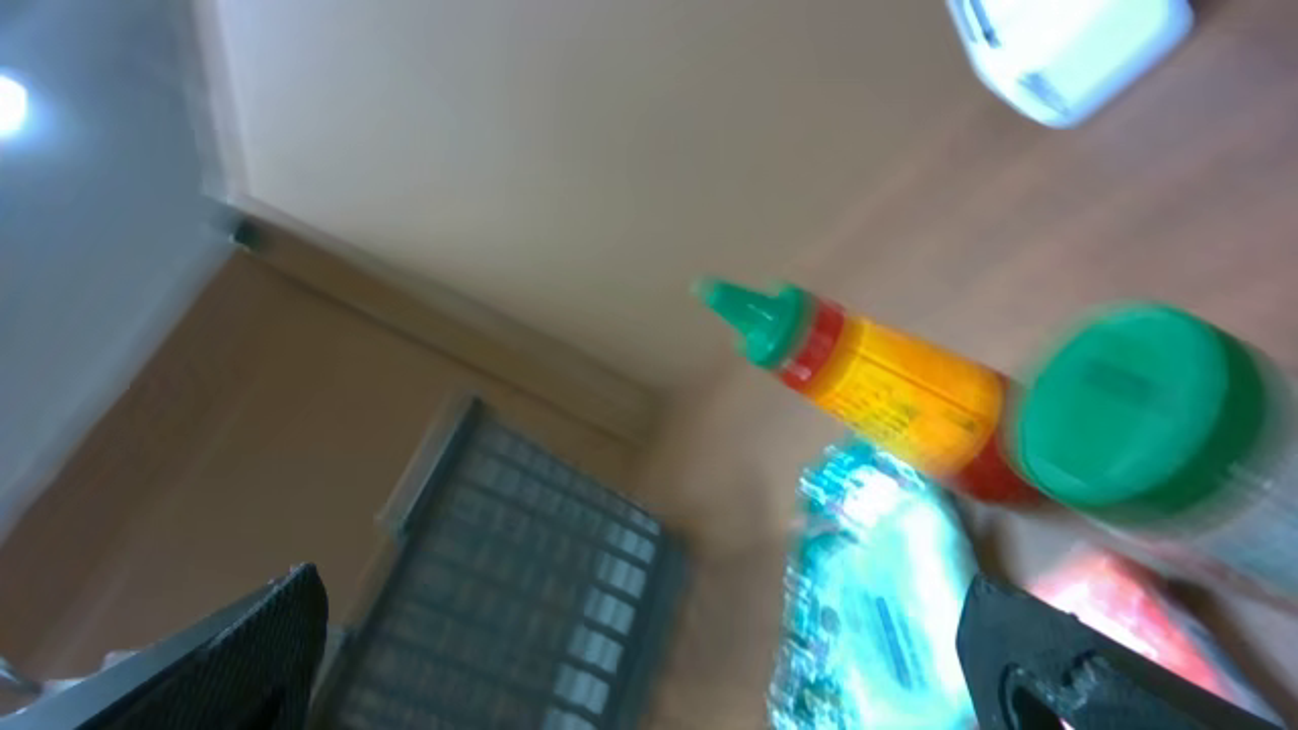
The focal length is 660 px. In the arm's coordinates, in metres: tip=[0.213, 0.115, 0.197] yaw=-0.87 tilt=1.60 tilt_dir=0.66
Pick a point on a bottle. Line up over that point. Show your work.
Bottle: at (917, 396)
Going straight down, the gripper lands: below the image
Error right in the image ~ 0.012 m
Error up in the image ~ 0.186 m
Image right, in the arm's axes = (cos(yaw), sin(yaw)) = (cos(-0.87), sin(-0.87)) = (0.645, -0.764)
Image up, in the arm's axes = (-sin(yaw), cos(yaw)) = (0.764, 0.645)
Move = error right * image right + error up * image up = 0.012 * (0.645, -0.764) + 0.186 * (0.764, 0.645) = (0.150, 0.111) m
Goal = tip + move = (0.213, 0.115) + (0.150, 0.111) = (0.363, 0.226) m
Length of the move = sqrt(0.150**2 + 0.111**2) = 0.187 m
Lined up before the move (within 0.02 m)? 0.187 >= 0.02, so no
